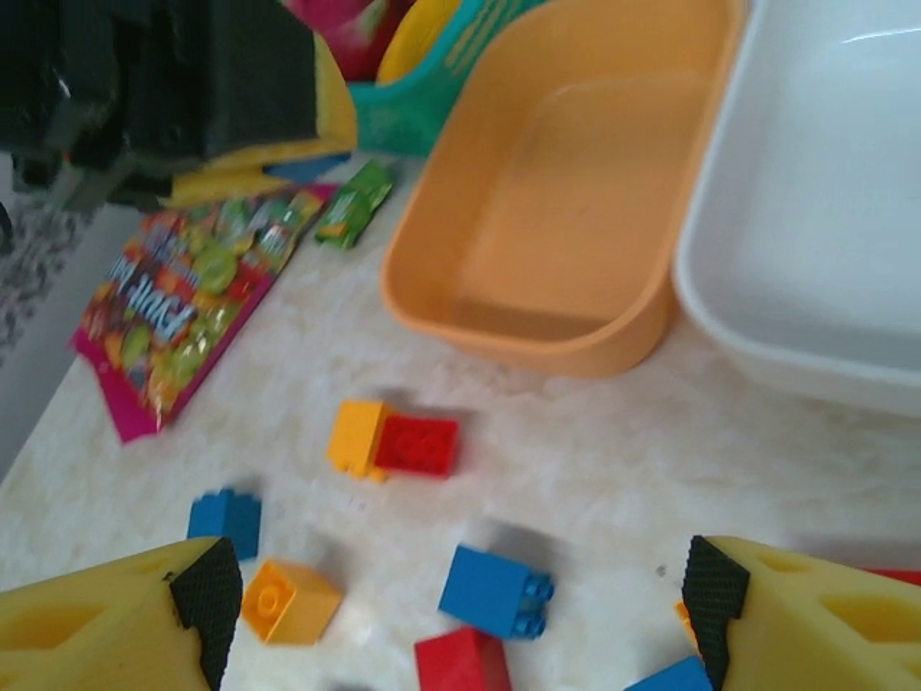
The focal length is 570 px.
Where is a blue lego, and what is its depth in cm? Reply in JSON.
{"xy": [494, 593], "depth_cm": 25.4}
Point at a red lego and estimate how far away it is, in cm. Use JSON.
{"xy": [458, 661], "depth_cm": 24.9}
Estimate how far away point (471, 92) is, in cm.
36.3
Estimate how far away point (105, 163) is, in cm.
16.2
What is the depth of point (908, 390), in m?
0.191
